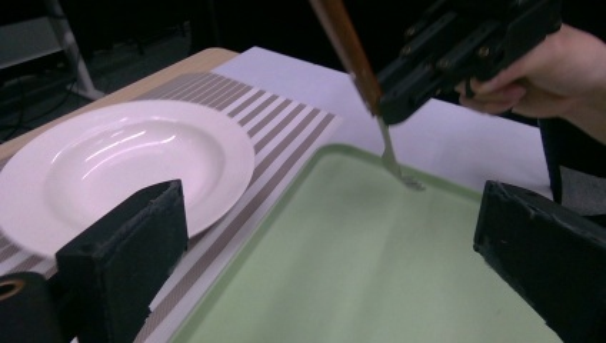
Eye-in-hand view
1. At what distance from the camera does the surface at (x=309, y=102) appear?
0.457 meters
2. Quick one: depth of the surface at (x=380, y=153)?
0.382 meters
3. Give the depth of the surface at (x=40, y=30) relative to the camera.
1.410 meters
4. Looking at this photo, what's the depth of the surface at (x=382, y=309)?
0.236 meters
5. Determine the distance from the surface at (x=382, y=309) to the surface at (x=380, y=153).
0.197 meters
6. Compute the norm of the vector from the surface at (x=309, y=102) to the surface at (x=442, y=320).
0.325 meters
7. Judge whether the surface at (x=442, y=320) lies more than 0.53 meters away from the camera. True or false?
false
